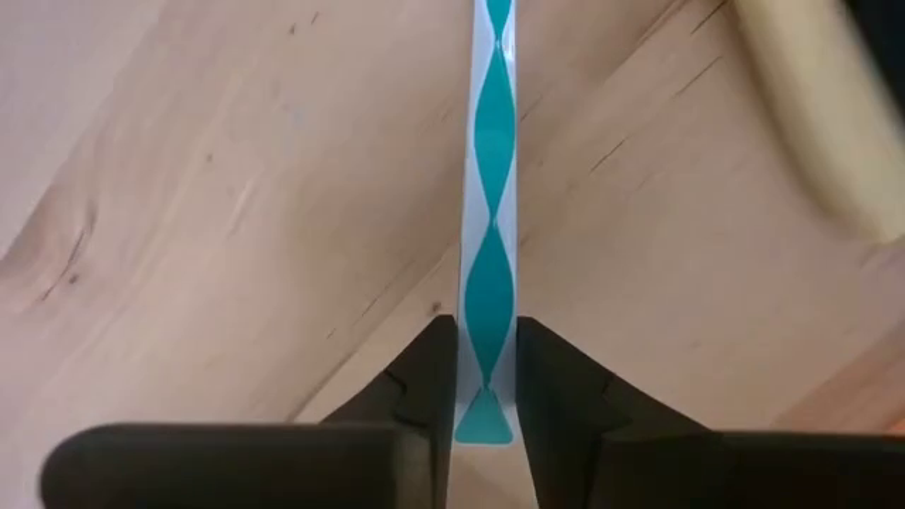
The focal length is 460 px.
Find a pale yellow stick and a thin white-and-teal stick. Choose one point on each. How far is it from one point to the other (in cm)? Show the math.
Pale yellow stick: at (819, 115), depth: about 11.6 cm
Thin white-and-teal stick: at (487, 212), depth: about 9.7 cm
Gap in the image plane: about 9.1 cm
Depth gap = 11.6 - 9.7 = 1.9 cm
Distance = sqrt(gap in the image plane^2 + depth gap^2) = sqrt(9.1^2 + 1.9^2) = 9.3 cm
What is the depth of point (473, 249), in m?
0.098
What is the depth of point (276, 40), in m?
0.114
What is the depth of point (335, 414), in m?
0.061
